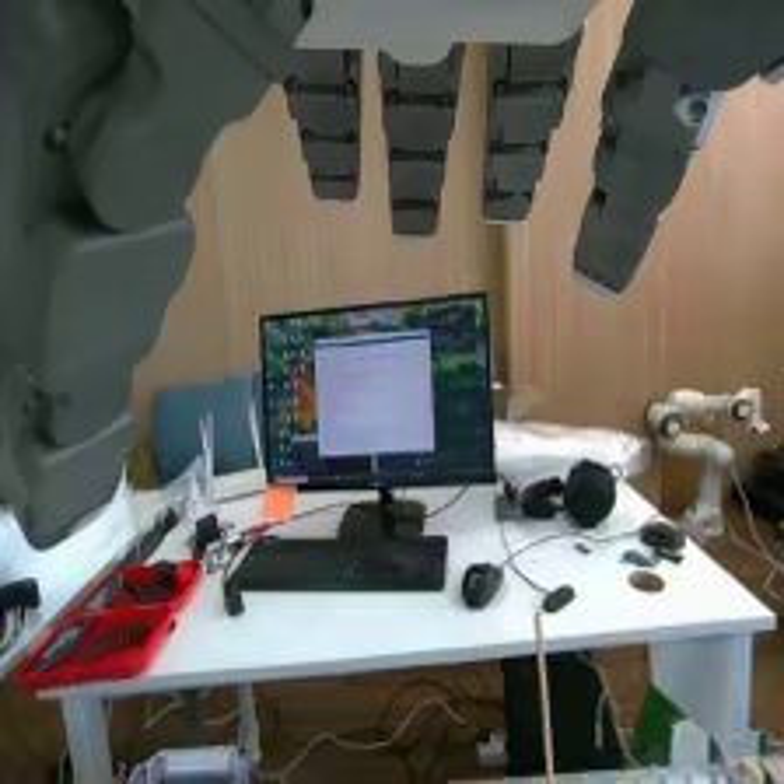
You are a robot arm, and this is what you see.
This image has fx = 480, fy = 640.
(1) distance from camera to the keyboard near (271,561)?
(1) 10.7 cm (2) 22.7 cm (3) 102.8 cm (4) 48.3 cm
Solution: (3)
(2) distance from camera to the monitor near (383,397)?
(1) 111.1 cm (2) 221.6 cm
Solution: (1)
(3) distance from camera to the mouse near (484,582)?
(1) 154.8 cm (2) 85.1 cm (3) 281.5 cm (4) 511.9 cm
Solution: (2)
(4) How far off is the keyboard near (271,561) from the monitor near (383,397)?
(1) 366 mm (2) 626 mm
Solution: (1)
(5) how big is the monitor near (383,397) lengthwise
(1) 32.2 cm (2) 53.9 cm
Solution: (2)
